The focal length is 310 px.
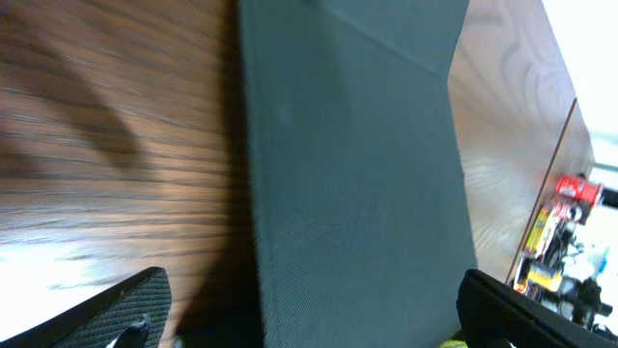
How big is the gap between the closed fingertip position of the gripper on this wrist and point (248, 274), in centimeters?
8.8

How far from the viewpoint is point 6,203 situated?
0.095 meters

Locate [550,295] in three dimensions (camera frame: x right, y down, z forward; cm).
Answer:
(102.4, 51.4, 132.5)

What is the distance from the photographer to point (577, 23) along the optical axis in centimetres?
44.3

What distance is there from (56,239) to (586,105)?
1.118 meters

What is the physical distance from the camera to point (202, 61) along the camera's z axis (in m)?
0.124

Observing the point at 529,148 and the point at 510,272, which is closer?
the point at 529,148

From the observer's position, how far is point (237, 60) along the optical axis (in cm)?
13.3

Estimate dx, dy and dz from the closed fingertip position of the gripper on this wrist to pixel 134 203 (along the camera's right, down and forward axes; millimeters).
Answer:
(-68, -23, 26)

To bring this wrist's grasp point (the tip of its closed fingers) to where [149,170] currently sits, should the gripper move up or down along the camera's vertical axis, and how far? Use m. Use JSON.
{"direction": "up", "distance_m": 0.035}

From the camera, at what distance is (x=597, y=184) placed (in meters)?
0.926

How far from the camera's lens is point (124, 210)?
4.71 inches

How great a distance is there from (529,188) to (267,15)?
720 mm

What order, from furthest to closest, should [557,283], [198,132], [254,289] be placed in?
1. [557,283]
2. [254,289]
3. [198,132]

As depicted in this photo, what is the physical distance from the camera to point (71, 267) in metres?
0.113

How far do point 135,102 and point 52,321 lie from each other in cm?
7.5

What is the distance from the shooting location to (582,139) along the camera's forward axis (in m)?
1.090

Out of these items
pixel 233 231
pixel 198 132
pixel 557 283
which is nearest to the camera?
pixel 198 132

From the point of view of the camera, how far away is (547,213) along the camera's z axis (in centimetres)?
84.4

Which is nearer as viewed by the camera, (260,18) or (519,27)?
(260,18)

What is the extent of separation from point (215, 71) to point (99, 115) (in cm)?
4.6

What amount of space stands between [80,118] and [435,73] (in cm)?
23.6

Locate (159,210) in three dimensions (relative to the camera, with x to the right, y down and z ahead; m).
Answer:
(-0.063, 0.015, 0.129)

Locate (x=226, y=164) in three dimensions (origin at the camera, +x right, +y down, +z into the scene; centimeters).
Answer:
(-3.9, -0.5, 14.5)

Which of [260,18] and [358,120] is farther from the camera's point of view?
[358,120]

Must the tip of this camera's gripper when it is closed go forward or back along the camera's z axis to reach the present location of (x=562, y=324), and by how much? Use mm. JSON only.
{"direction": "back", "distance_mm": 35}

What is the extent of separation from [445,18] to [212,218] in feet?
0.727
